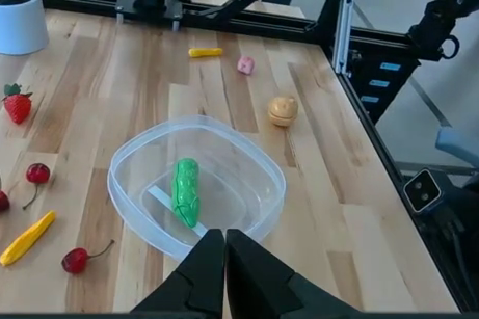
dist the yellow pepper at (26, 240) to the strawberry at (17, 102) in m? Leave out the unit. 0.196
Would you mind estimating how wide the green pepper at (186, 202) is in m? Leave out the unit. 0.029
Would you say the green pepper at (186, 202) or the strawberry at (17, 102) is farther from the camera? strawberry
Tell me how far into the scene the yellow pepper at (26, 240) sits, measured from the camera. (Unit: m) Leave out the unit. 0.325
